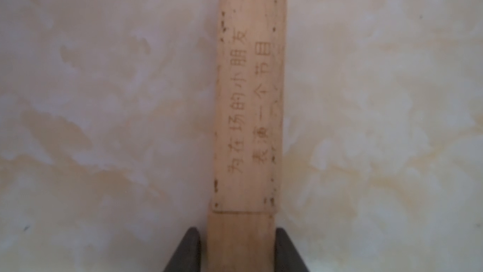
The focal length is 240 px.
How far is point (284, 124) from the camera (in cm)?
9.5
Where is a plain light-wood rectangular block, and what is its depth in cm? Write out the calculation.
Location: (252, 7)
Opposite edges: (216, 98), (282, 100)
Apparent size = sqrt((282 - 216)^2 + (100 - 98)^2) = 66 px
True size ≈ 2.3 cm
Depth = focal length * true size / apparent size = 240 * 2.3 / 66 = 8.4 cm
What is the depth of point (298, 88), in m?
0.10
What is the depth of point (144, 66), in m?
0.10
